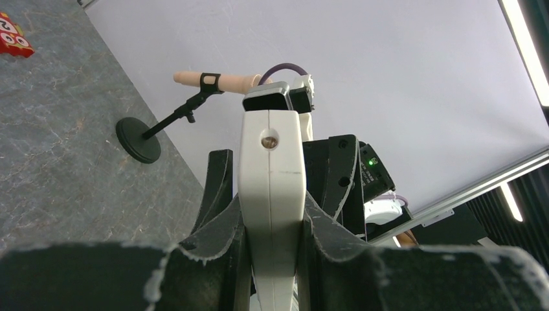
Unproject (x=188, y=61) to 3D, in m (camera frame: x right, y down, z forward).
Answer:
(-0.257, -0.268, 0.787)

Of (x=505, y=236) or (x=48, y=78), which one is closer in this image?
(x=48, y=78)

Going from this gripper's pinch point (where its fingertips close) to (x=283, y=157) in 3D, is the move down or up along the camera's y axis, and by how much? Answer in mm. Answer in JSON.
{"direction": "up", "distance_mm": 19}

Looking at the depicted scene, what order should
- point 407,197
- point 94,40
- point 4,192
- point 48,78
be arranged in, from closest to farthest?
1. point 4,192
2. point 48,78
3. point 94,40
4. point 407,197

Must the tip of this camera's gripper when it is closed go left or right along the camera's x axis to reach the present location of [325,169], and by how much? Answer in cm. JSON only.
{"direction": "right", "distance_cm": 3.9}

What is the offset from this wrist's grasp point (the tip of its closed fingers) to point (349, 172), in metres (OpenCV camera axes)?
(0.054, -0.007, 0.054)

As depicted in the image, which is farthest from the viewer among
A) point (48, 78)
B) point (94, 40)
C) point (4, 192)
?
point (94, 40)

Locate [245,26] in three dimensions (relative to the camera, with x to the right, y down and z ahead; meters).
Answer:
(-0.093, -0.353, 0.761)

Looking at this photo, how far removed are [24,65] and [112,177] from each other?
0.751 ft

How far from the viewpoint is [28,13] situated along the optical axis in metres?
0.53

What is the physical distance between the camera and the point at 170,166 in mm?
706

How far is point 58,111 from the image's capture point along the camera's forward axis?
1.545ft

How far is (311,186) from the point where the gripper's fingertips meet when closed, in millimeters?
80

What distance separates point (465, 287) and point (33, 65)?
647mm

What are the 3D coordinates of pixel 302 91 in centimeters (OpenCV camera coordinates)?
(2.1, -5.7, 25.0)

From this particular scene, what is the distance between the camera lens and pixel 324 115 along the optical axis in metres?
0.81

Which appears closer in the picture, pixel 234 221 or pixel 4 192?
pixel 234 221

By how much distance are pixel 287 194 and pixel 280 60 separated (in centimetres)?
74.9

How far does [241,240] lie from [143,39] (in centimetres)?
86.0

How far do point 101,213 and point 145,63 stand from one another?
1.670ft

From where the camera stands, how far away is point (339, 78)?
0.78 meters

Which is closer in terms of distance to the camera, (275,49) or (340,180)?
(340,180)

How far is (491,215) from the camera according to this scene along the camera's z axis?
2.96 m

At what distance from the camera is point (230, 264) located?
0.07 m

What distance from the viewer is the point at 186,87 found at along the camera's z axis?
803 millimetres

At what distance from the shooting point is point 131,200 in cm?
52.0

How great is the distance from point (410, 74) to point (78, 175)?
80.5cm
